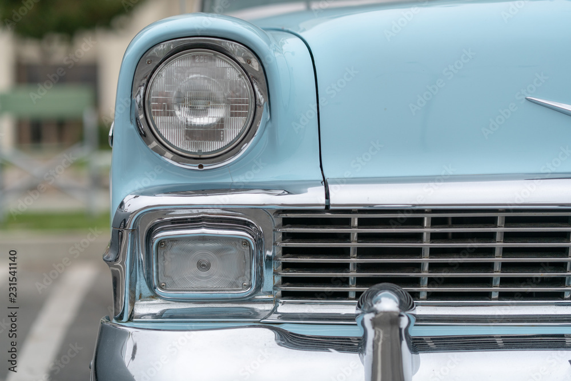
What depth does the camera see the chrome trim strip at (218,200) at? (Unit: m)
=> About 1.276 metres from the camera.
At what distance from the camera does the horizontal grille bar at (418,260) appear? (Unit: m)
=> It's 1.296 metres away.
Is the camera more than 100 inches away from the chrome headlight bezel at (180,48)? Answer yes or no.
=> no
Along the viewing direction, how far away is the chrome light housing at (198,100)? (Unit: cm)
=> Its depth is about 129.7 centimetres.
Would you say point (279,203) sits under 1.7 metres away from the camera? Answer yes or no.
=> yes
